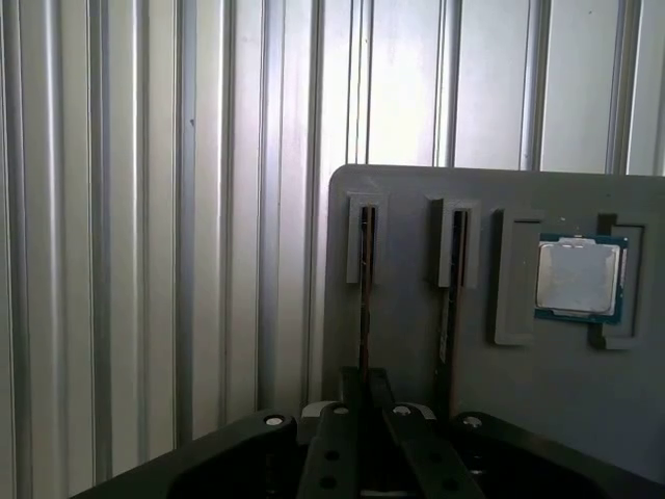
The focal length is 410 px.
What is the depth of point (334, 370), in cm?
18.9
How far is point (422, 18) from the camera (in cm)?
18.1
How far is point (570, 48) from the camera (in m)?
0.180
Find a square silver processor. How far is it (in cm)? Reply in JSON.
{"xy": [578, 269], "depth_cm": 17.2}
